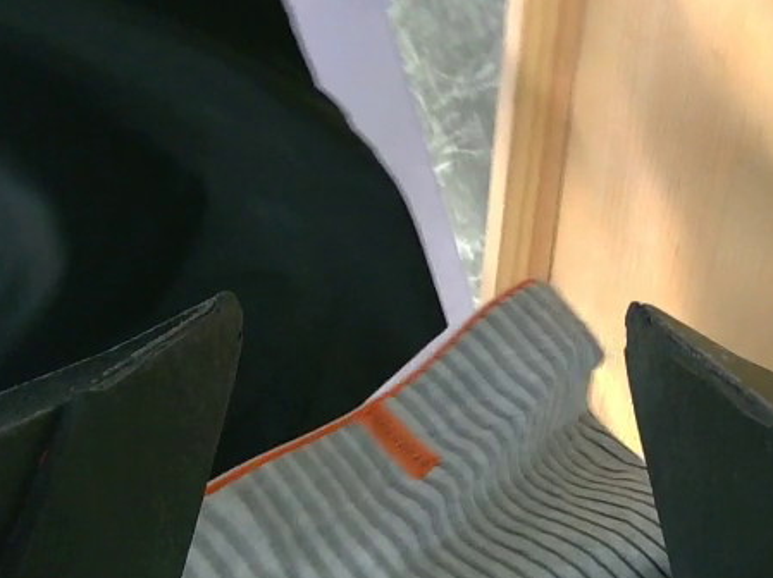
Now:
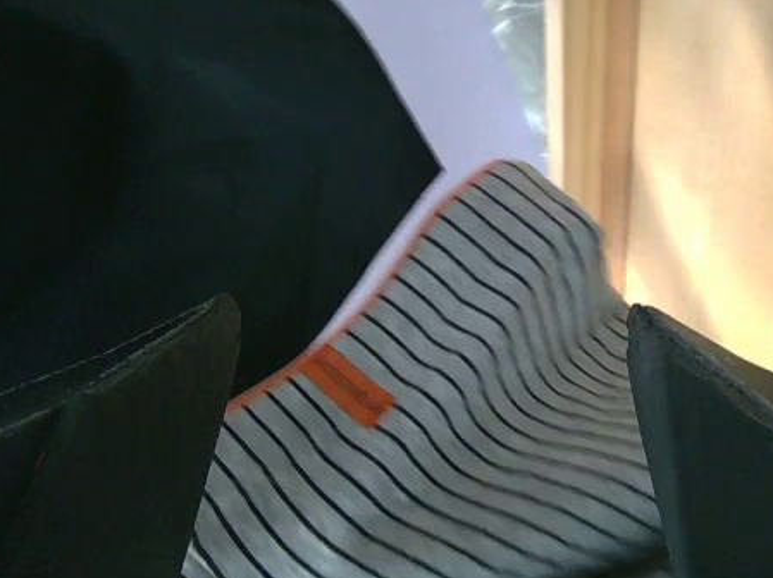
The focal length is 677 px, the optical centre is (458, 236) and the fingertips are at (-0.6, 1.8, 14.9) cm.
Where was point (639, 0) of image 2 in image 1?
[566, 153]
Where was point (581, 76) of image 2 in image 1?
[517, 211]
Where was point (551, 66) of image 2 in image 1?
[493, 202]
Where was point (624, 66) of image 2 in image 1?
[551, 203]
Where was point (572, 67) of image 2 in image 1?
[511, 204]
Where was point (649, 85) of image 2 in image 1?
[570, 220]
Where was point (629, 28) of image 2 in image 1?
[556, 174]
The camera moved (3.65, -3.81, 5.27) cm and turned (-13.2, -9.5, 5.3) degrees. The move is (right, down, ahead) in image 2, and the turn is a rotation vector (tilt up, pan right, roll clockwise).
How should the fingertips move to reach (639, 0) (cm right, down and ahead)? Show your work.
Same point in image 1: (566, 153)
Lens distortion: small
With the camera's turn undone = (566, 153) rotated by (13.2, 9.5, -5.3) degrees = (679, -37)
Disparity in x = 679 − 639 = 40 px
Pixels from centre = 679 − 458 = 221 px
Depth = (focal length × move right − pixels from centre × move ahead) ÷ disparity = (677 × 3.65 − 221 × 5.27) ÷ 40 = (2471.05 − 1164.67) ÷ 40 = 1306.38 ÷ 40 = 32.7 cm
Right of the camera = (x − centre x) × depth ÷ focal length = (639 − 458) × 32.7 ÷ 677 = 8.7 cm
Down from the camera = (y − centre y) × depth ÷ focal length = (0 − 236) × 32.7 ÷ 677 = -11.4 cm
From the fingertips = (right, down, depth) − fingertips = (8.7, -11.4, 32.7) − (-0.6, 1.8, 14.9) = (9.3, -13.2, 17.8) cm
Between the fingers? no
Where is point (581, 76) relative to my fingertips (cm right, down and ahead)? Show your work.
Same point in image 1: (517, 211)
Lens distortion: small
With the camera's turn undone = (517, 211) rotated by (13.2, 9.5, -5.3) degrees = (627, 36)
Disparity in x = 627 − 581 = 46 px
Pixels from centre = 627 − 458 = 169 px
Depth = (focal length × move right − pixels from centre × move ahead) ÷ disparity = (677 × 3.65 − 169 × 5.27) ÷ 46 = (2471.05 − 890.63) ÷ 46 = 1580.42 ÷ 46 = 34.4 cm
Right of the camera = (x − centre x) × depth ÷ focal length = (581 − 458) × 34.4 ÷ 677 = 6.2 cm
Down from the camera = (y − centre y) × depth ÷ focal length = (76 − 236) × 34.4 ÷ 677 = -8.1 cm
From the fingertips = (right, down, depth) − fingertips = (6.2, -8.1, 34.4) − (-0.6, 1.8, 14.9) = (6.8, -9.9, 19.5) cm
Between the fingers? no
